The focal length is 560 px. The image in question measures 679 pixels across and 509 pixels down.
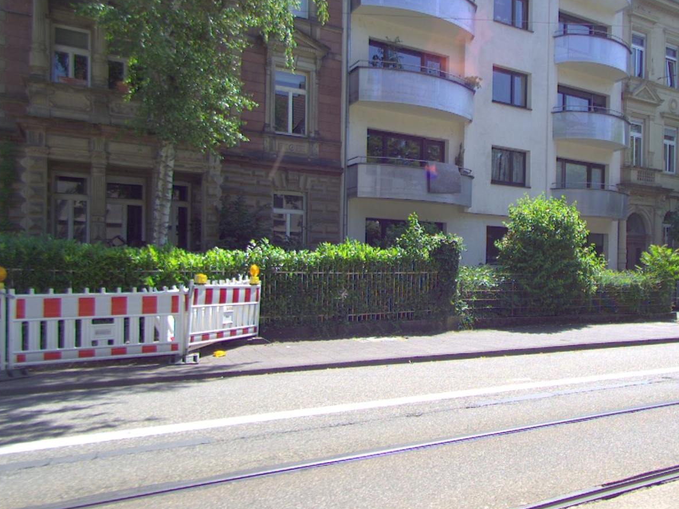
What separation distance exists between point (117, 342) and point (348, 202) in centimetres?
1082

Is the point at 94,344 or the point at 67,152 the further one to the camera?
the point at 67,152

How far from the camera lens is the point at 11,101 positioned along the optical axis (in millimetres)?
14542

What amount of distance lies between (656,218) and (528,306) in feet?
47.7

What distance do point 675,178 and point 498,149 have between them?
1089cm

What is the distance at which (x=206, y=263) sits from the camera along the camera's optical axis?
35.0 feet

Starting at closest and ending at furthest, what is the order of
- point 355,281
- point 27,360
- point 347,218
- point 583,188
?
point 27,360 < point 355,281 < point 347,218 < point 583,188

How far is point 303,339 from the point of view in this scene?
10193 mm

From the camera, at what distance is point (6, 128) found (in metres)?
14.4

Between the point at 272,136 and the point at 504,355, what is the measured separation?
1087cm

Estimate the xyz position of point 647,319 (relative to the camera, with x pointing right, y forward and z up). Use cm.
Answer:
(813, 1409, -164)

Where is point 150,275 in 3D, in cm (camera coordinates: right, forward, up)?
(-322, 1014, -34)

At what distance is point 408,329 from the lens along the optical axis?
11.6 m

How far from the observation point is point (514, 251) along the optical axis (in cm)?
1438

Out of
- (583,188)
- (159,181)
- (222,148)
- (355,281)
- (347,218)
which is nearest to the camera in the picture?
(355,281)

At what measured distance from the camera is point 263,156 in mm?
17081

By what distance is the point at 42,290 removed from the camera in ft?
26.1

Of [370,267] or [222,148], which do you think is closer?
[370,267]

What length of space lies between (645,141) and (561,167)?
5.32 meters

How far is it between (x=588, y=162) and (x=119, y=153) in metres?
18.5

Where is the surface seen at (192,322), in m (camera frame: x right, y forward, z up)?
(-2.25, 9.02, -1.02)

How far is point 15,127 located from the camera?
14121 millimetres

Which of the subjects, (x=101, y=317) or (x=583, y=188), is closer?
(x=101, y=317)
